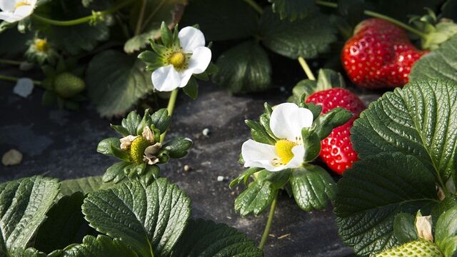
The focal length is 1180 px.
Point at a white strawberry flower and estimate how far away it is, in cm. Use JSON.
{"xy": [286, 143], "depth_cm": 48.7}
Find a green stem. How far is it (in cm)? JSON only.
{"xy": [268, 223], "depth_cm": 52.6}
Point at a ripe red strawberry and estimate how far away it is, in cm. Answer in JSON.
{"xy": [340, 134], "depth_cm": 54.4}
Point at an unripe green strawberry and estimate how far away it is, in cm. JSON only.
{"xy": [68, 85], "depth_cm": 60.6}
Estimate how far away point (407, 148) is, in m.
0.506
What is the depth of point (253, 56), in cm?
62.2
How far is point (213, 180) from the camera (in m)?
0.570
